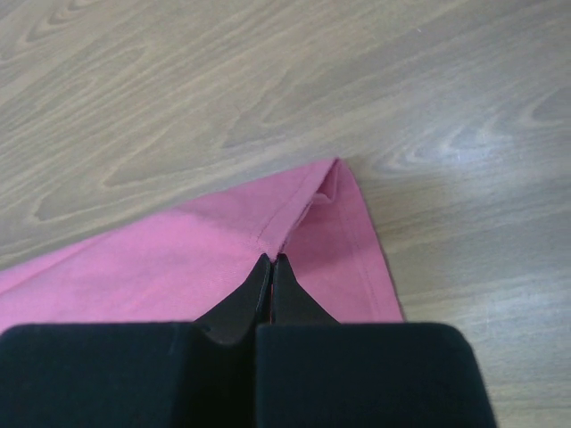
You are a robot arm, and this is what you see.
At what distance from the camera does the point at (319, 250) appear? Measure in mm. 251
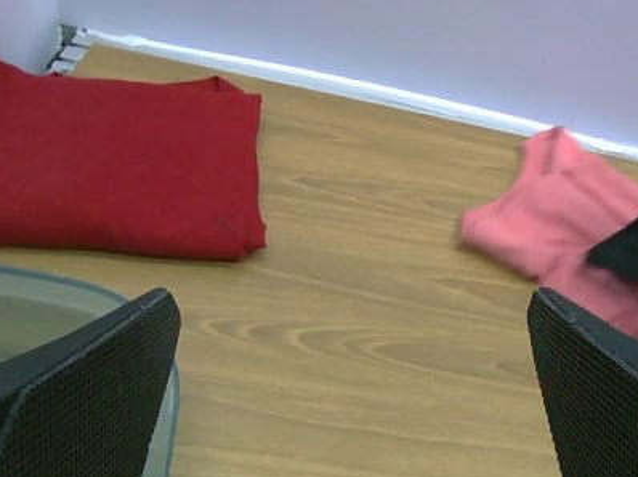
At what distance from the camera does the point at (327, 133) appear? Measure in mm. 627
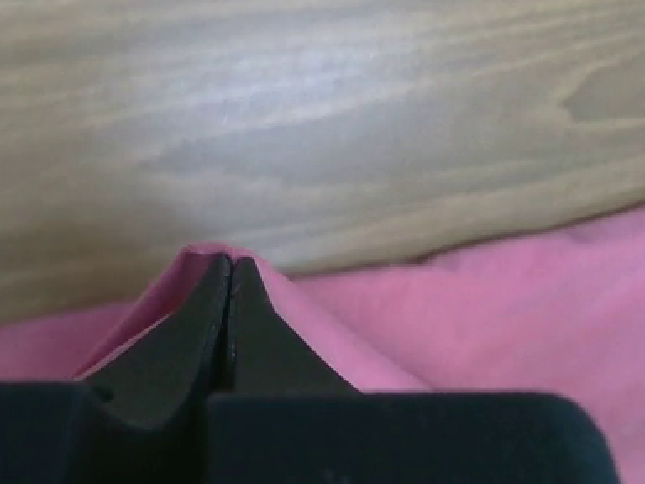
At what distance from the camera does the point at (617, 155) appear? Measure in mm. 318
